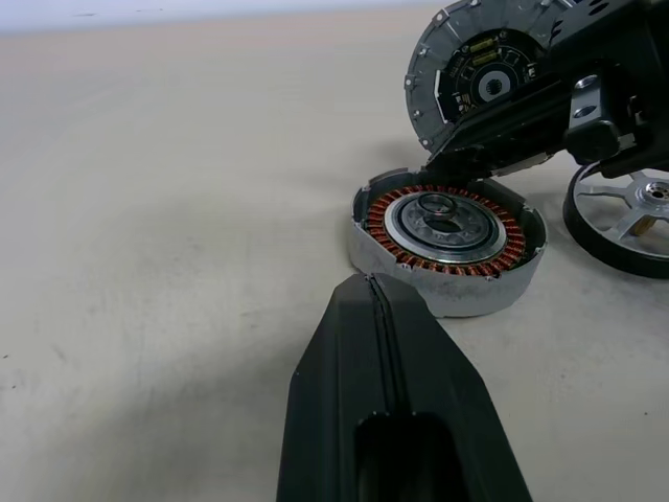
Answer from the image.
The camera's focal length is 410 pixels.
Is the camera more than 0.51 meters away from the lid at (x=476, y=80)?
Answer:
no
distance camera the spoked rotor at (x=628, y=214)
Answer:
About 0.210 meters.
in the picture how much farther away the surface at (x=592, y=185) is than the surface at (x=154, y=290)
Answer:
It's 0.059 meters deeper.
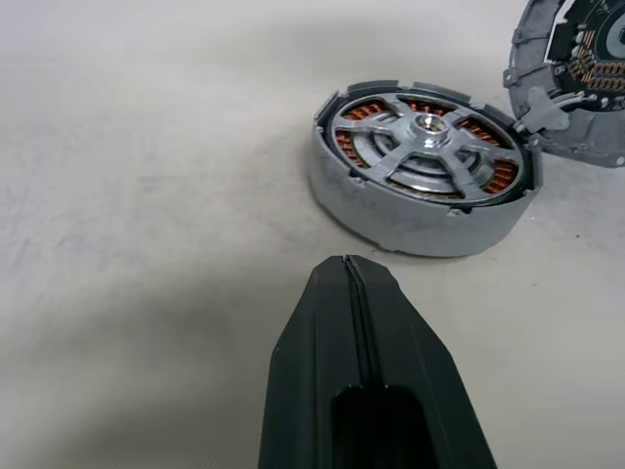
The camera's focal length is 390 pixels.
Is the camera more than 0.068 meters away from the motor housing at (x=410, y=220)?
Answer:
yes
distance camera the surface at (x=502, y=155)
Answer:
About 0.151 meters.
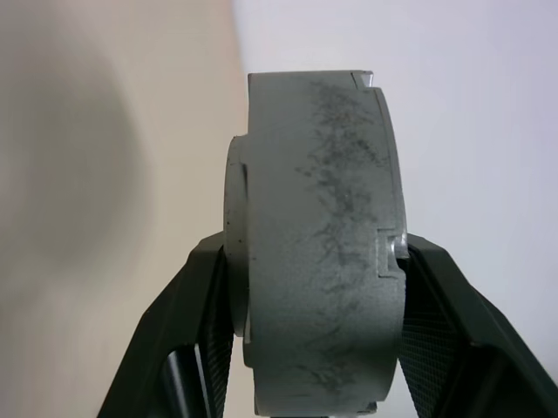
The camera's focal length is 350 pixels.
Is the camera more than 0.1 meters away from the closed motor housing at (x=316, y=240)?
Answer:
no
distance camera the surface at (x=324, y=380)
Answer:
About 0.072 meters.
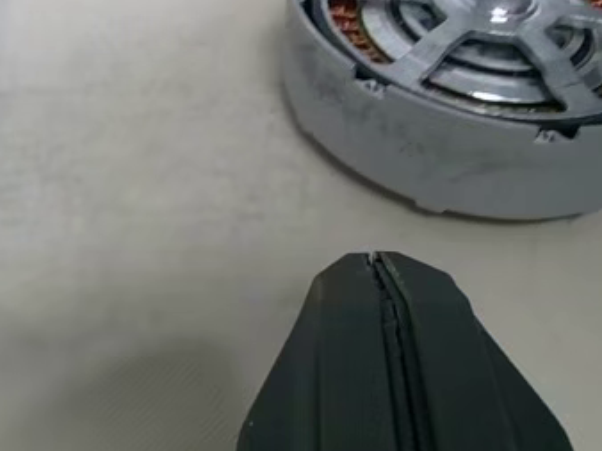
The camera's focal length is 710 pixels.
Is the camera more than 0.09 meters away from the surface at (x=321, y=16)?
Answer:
yes
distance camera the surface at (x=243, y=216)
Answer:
About 0.144 meters.
